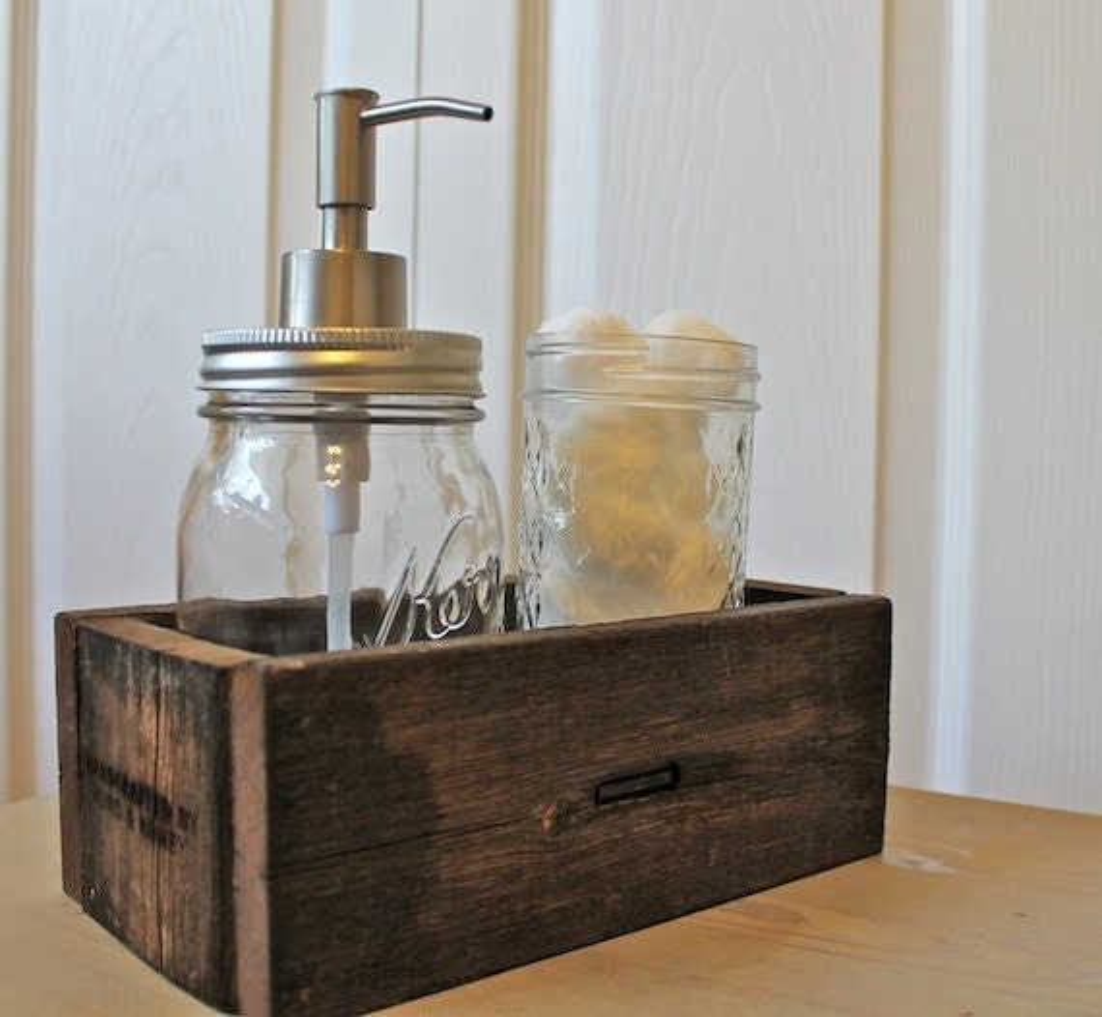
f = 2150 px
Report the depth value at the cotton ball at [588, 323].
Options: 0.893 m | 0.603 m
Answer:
0.603 m
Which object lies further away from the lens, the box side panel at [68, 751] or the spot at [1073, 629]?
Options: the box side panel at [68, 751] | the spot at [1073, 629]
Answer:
the spot at [1073, 629]
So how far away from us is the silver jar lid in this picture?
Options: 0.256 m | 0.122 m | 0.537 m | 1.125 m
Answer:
0.537 m
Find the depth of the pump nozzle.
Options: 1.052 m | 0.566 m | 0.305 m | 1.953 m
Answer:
0.566 m
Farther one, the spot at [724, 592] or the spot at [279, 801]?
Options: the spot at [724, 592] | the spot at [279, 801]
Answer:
the spot at [724, 592]
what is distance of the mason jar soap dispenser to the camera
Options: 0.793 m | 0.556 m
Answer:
0.556 m
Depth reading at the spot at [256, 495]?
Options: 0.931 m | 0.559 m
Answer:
0.559 m
